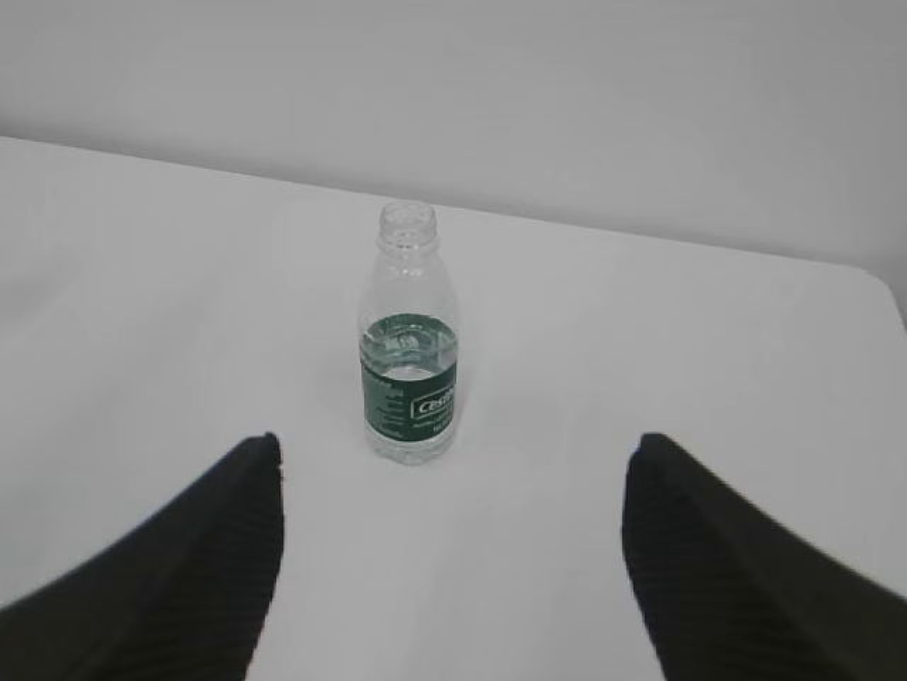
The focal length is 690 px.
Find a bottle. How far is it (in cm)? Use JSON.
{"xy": [411, 342], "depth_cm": 38.7}
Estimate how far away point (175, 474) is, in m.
0.440
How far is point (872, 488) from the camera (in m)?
0.453
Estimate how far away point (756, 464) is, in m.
0.464
